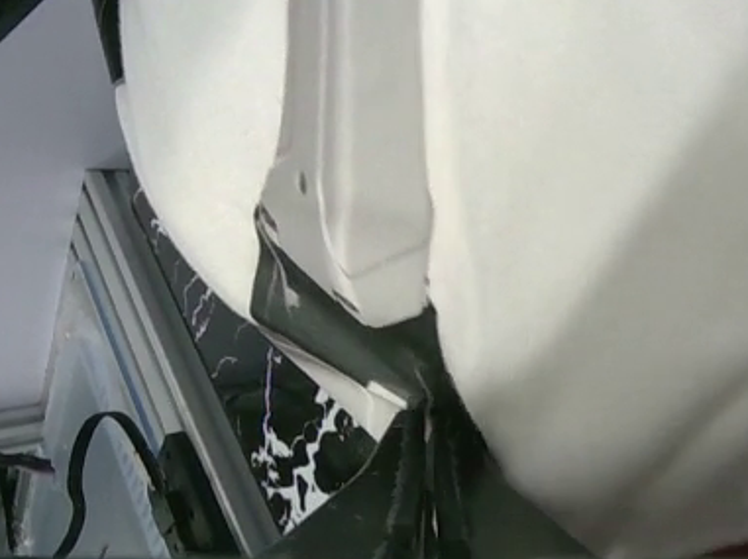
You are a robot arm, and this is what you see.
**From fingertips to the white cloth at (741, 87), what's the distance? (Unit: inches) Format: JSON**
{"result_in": 3.2}

